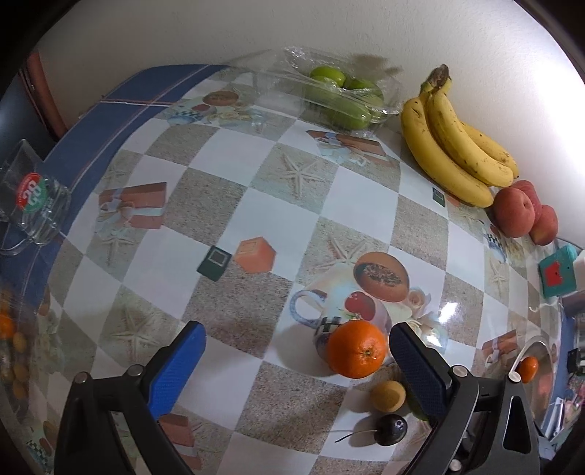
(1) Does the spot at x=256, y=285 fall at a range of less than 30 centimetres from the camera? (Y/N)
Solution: Y.
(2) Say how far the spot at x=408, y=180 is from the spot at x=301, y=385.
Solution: Straight-line distance, the spot at x=408, y=180 to the spot at x=301, y=385: 222 millimetres.
